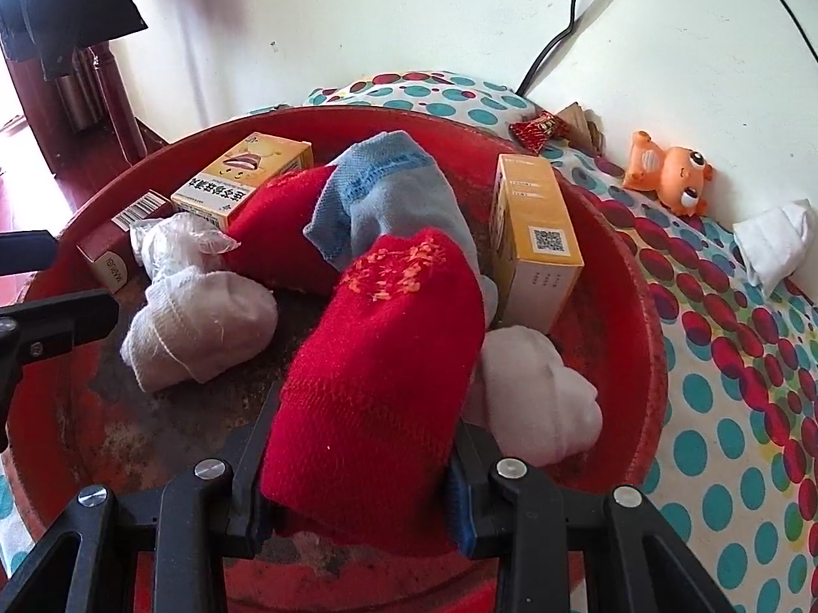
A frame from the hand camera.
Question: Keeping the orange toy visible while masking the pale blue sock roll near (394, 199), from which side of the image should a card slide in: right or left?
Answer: left

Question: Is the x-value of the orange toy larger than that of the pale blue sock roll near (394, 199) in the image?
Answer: yes

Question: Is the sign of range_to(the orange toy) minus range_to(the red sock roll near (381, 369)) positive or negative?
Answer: positive

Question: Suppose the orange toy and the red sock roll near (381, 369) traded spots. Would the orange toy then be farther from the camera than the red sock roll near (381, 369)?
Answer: no

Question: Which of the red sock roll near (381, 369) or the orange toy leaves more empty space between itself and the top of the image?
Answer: the red sock roll

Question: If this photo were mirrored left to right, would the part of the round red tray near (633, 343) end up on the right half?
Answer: no

